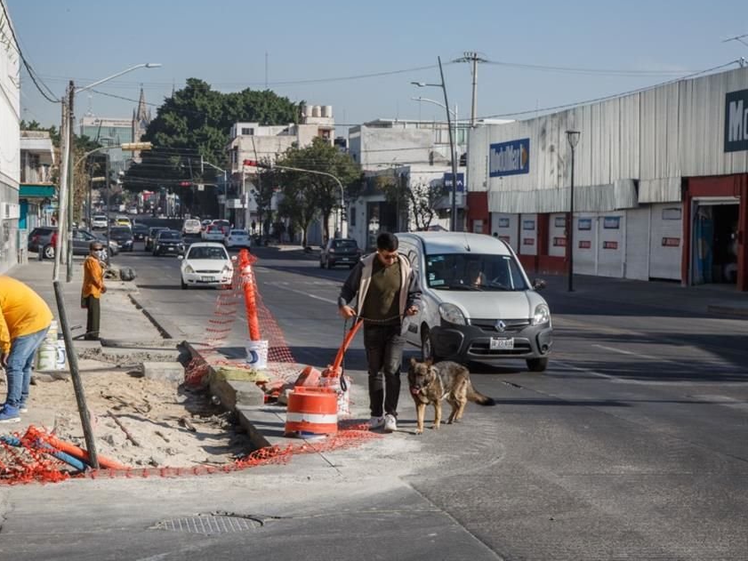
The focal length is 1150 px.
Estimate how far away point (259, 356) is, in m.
14.45
